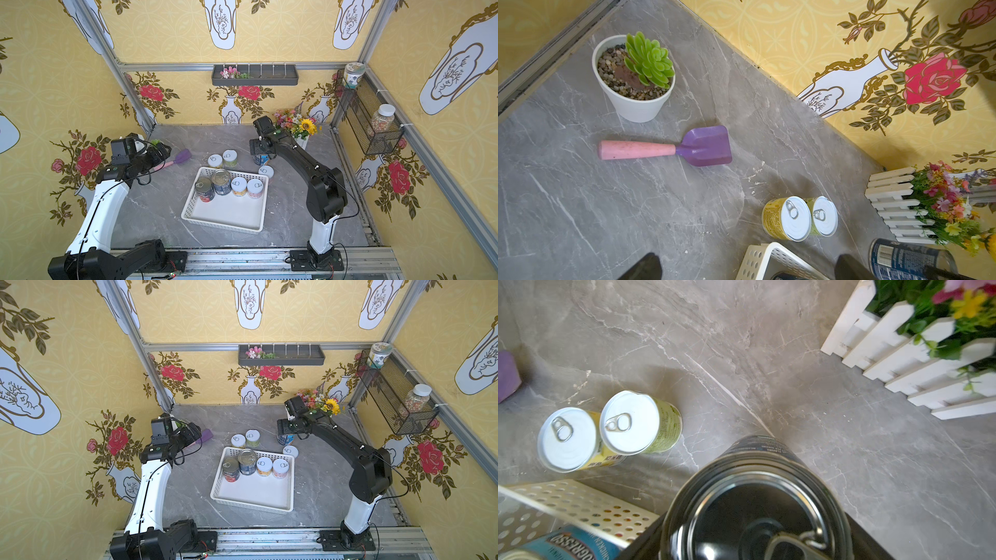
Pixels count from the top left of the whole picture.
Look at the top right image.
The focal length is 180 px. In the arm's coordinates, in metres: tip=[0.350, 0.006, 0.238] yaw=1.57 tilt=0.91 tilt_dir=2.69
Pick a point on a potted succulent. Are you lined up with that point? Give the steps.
Potted succulent: at (634, 79)
Where the gripper would land, going straight down: (671, 237)
Error right in the picture: about -0.079 m
Error up in the picture: about 0.186 m
Picture right, in the arm's axes = (cos(yaw), sin(yaw)) = (cos(1.57), sin(1.57)) = (0.001, 1.000)
Picture up, in the arm's axes = (-sin(yaw), cos(yaw)) = (-1.000, 0.001)
Move = error right * picture right + error up * picture up = -0.079 * (0.001, 1.000) + 0.186 * (-1.000, 0.001) = (-0.186, -0.079) m
Target = tip + move = (0.350, 0.006) + (-0.186, -0.079) = (0.164, -0.073) m
Length of the move = sqrt((-0.186)^2 + (-0.079)^2) = 0.202 m
Lined up (within 0.02 m)? 0.202 >= 0.02, so no
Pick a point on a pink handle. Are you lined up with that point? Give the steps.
Pink handle: at (639, 150)
Where the gripper would land, going straight down: (671, 237)
Error right in the picture: about -0.062 m
Error up in the picture: about 0.117 m
Picture right, in the arm's axes = (cos(yaw), sin(yaw)) = (cos(1.57), sin(1.57)) = (0.001, 1.000)
Picture up, in the arm's axes = (-sin(yaw), cos(yaw)) = (-1.000, 0.001)
Move = error right * picture right + error up * picture up = -0.062 * (0.001, 1.000) + 0.117 * (-1.000, 0.001) = (-0.117, -0.062) m
Target = tip + move = (0.350, 0.006) + (-0.117, -0.062) = (0.233, -0.056) m
Length of the move = sqrt((-0.117)^2 + (-0.062)^2) = 0.132 m
Lined up (within 0.02 m)? 0.132 >= 0.02, so no
